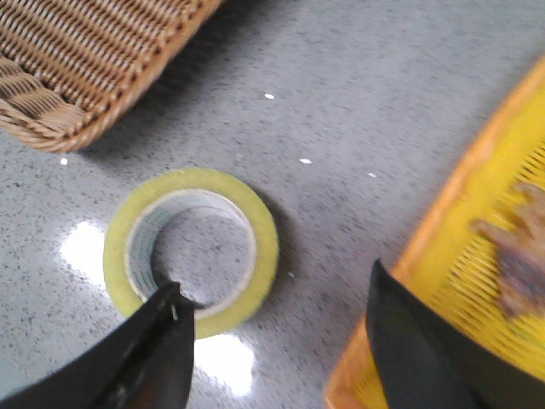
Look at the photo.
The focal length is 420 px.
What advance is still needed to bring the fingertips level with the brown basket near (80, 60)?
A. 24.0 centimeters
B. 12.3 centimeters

A

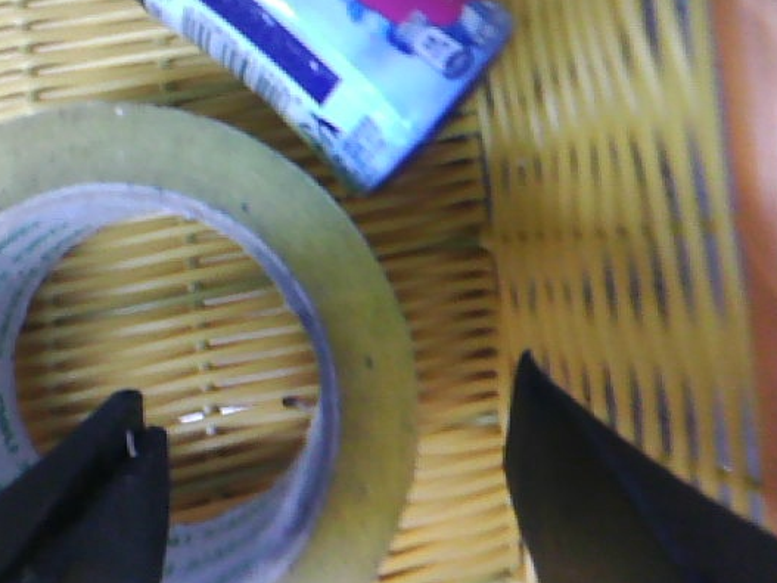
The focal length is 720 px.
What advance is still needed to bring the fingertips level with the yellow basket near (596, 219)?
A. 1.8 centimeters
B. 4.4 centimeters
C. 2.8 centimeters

B

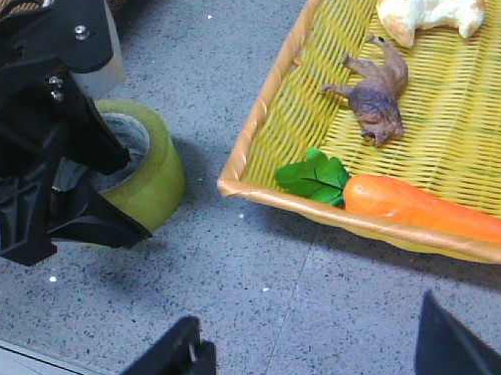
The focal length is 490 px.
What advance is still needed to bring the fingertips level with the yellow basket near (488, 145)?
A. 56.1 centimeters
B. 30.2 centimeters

B

